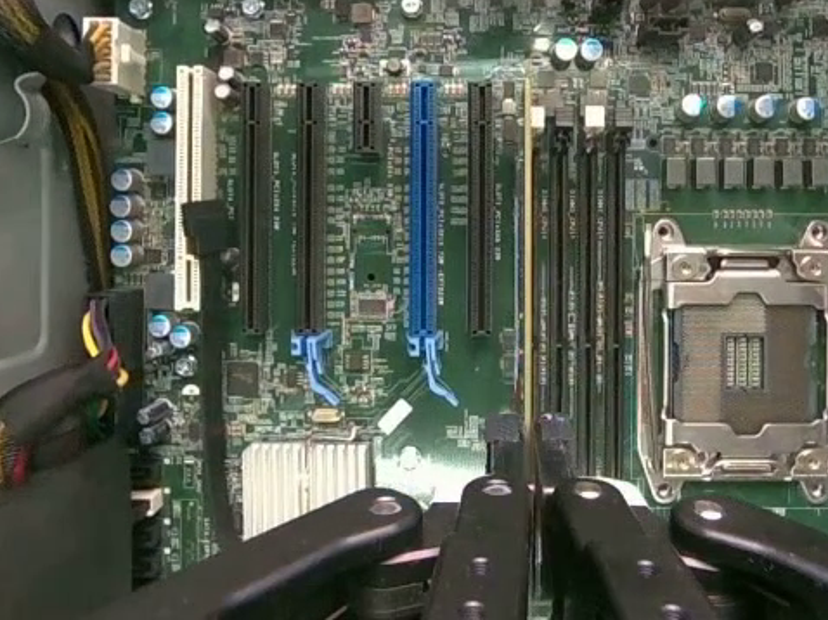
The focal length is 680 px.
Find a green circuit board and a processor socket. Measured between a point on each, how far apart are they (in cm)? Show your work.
Green circuit board: pixel (335, 35), depth: about 25.3 cm
Processor socket: pixel (742, 326), depth: about 24.7 cm
Offset across the image: about 18.4 cm
Depth offset = 25.3 - 24.7 = 0.6 cm
Total distance = sqrt(offset across the image^2 + depth offset^2) = sqrt(18.4^2 + 0.6^2) = 18.4 cm
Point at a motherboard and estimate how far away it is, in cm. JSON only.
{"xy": [420, 208], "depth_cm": 24.3}
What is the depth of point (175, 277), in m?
0.238
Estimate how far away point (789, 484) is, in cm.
24.9
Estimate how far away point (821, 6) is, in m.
0.252
